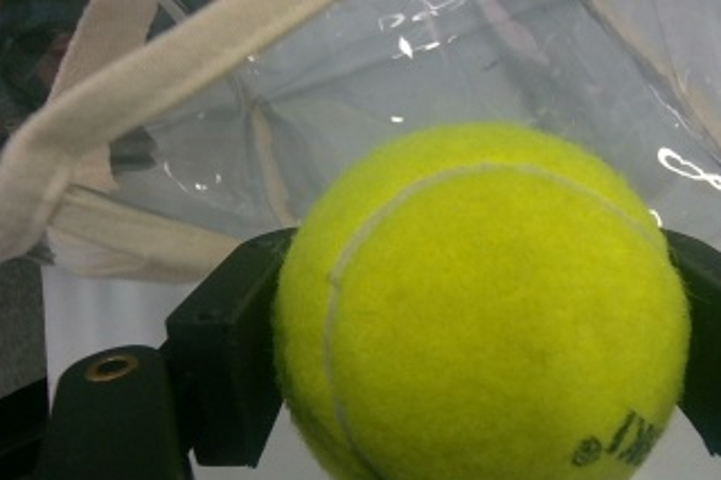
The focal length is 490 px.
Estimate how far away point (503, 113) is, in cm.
29.9
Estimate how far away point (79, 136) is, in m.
0.089
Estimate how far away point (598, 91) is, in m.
0.296
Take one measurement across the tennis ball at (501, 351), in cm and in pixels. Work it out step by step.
Physical size ≈ 5.0 cm
Edges: (335, 185), (628, 478)
Size in the image = √((628 - 335)² + (478 - 185)²) = 414 px
